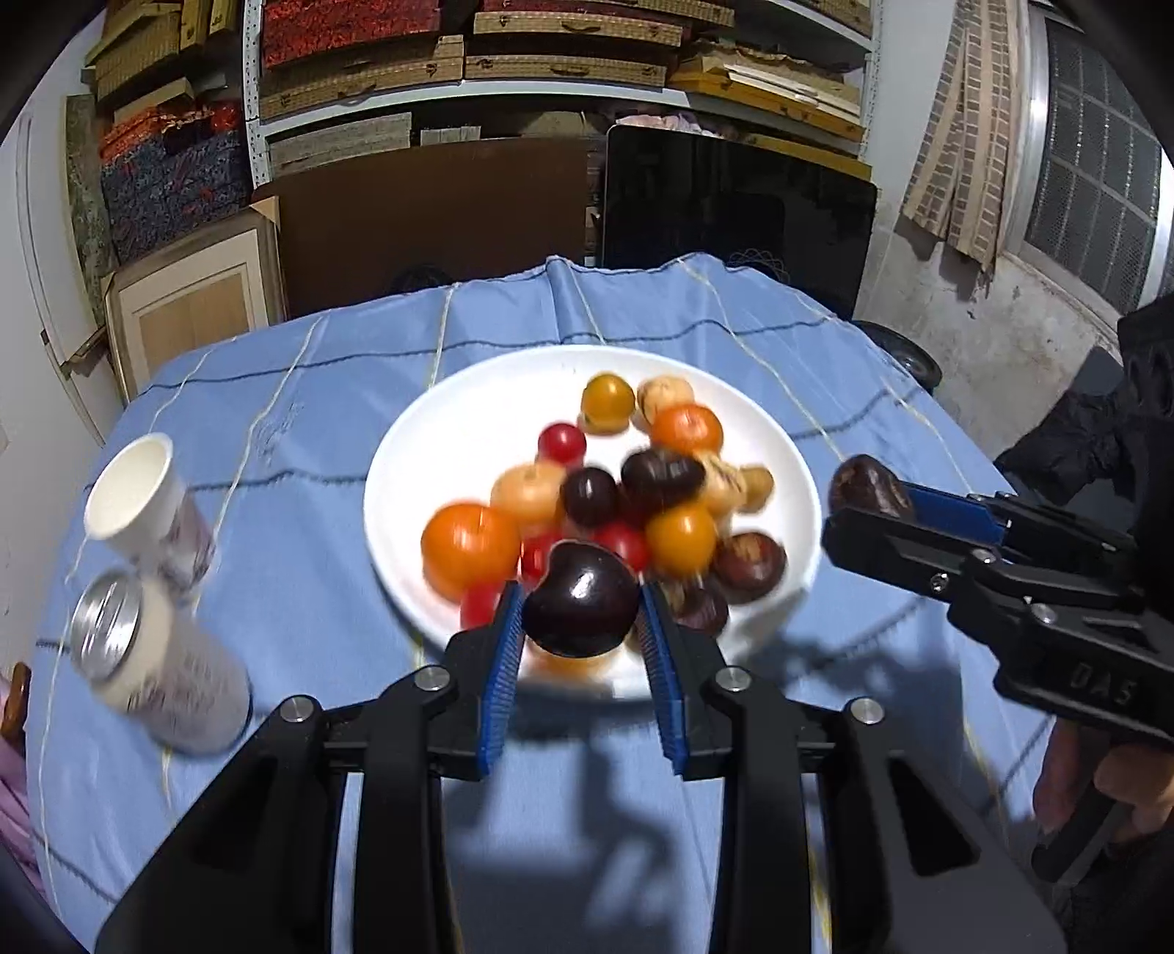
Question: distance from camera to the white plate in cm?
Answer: roughly 25.4 cm

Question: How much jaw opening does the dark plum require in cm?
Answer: roughly 2.7 cm

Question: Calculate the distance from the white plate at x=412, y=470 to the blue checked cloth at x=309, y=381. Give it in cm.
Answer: roughly 19.9 cm

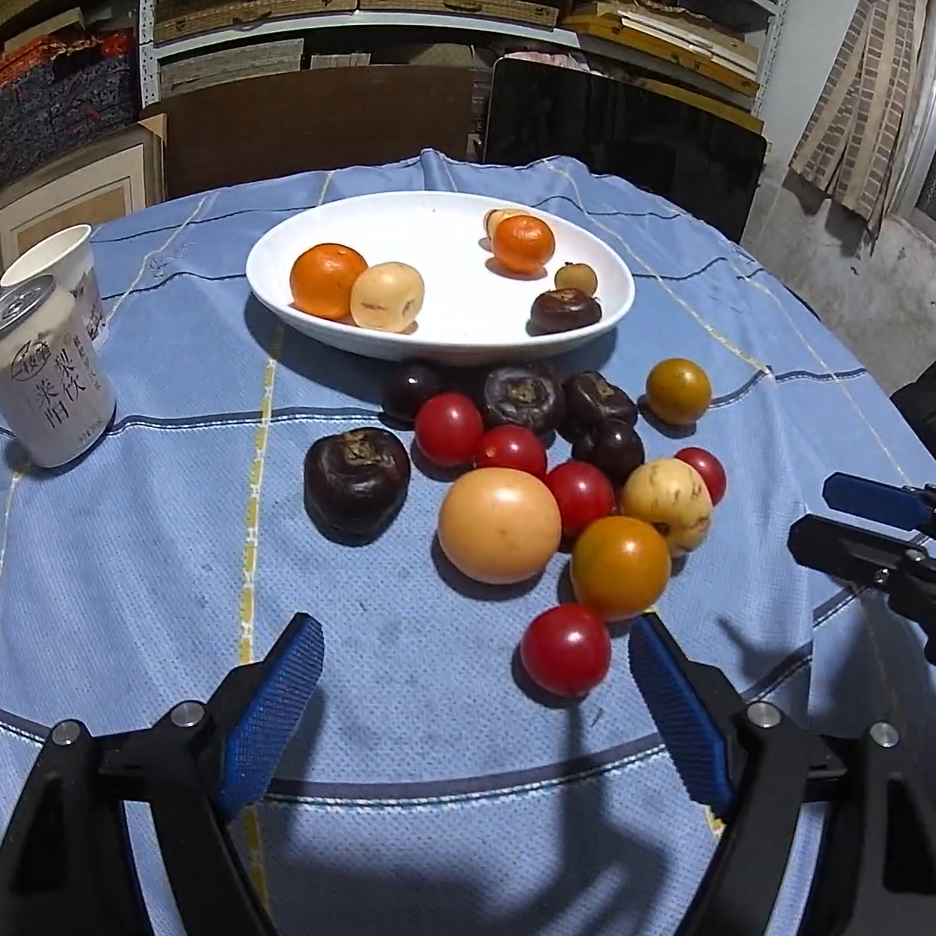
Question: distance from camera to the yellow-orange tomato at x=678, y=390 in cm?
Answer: roughly 22.6 cm

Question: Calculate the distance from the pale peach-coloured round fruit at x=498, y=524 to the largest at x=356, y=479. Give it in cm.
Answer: roughly 5.6 cm

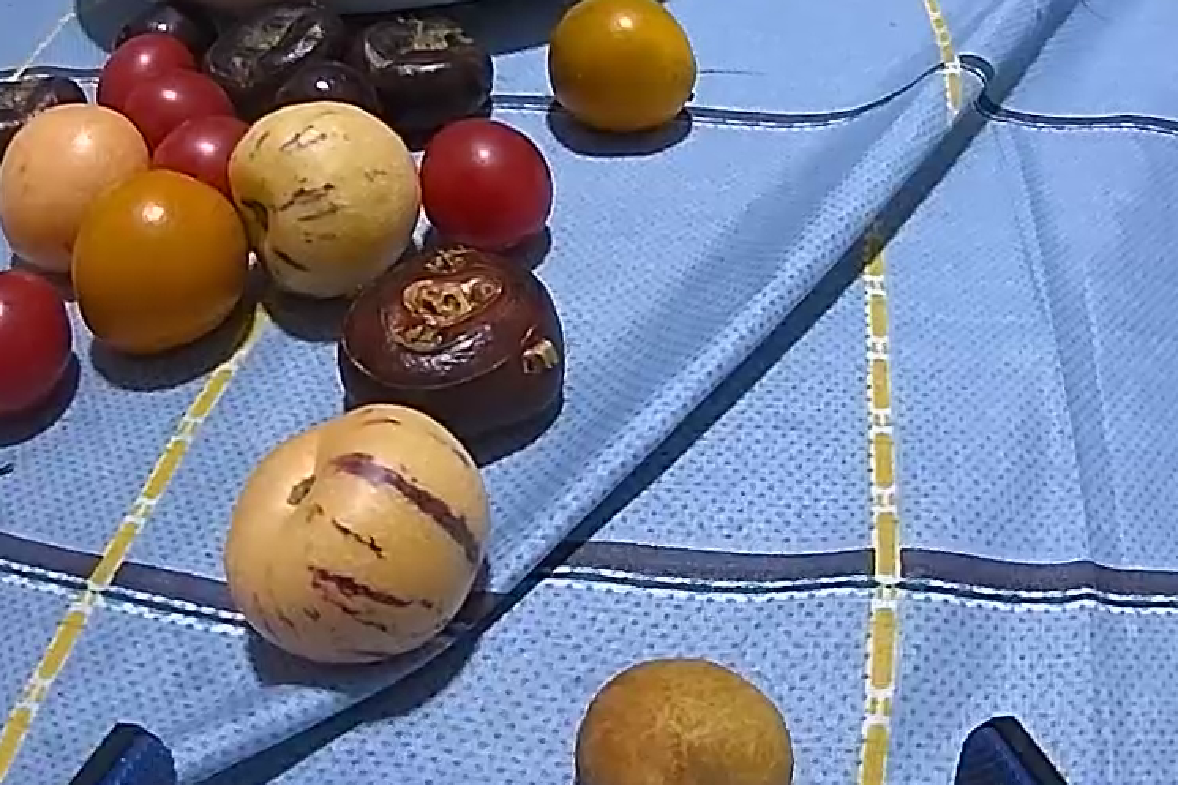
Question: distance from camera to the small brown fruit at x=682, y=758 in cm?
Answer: roughly 11.7 cm

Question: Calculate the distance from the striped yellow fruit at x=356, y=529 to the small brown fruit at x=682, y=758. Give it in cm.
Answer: roughly 5.1 cm

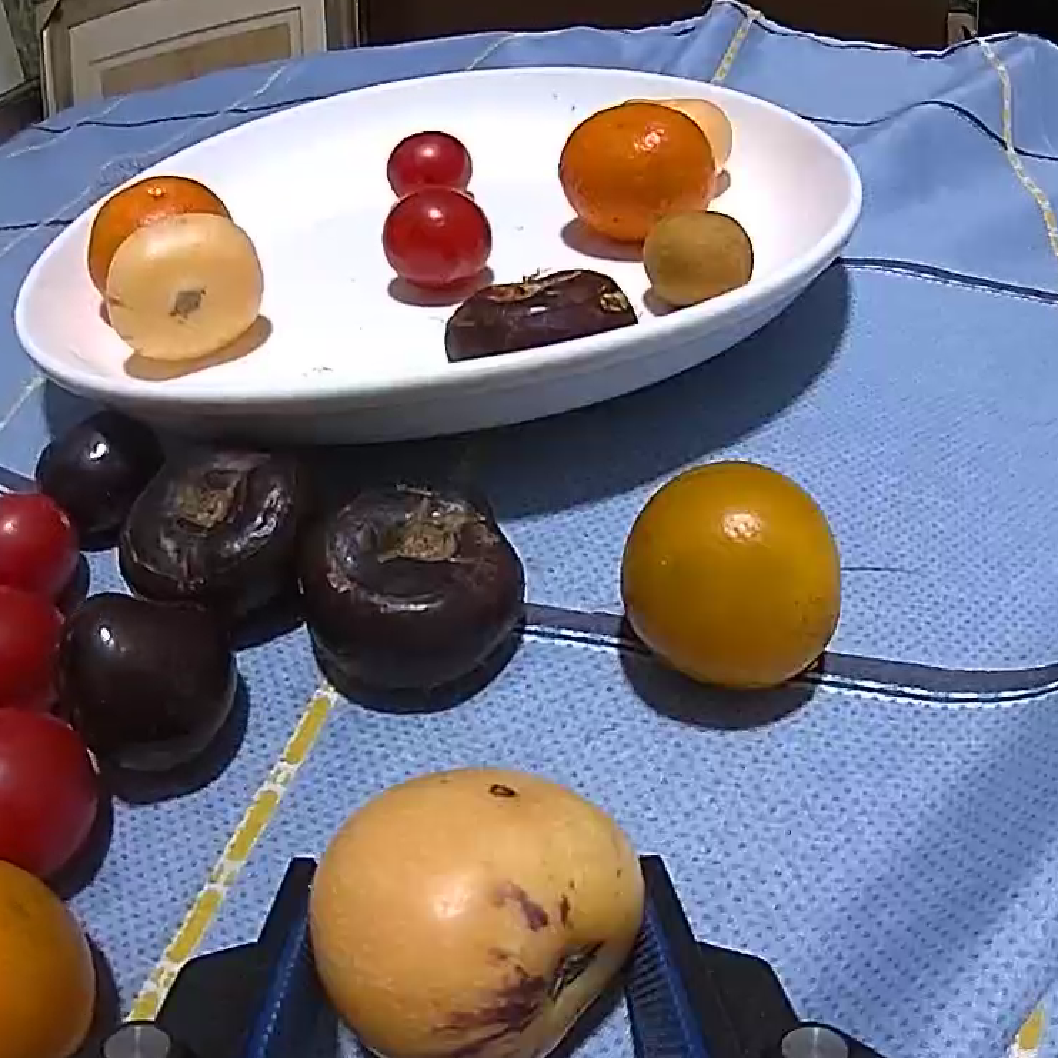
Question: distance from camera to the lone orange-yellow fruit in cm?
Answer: roughly 12.8 cm

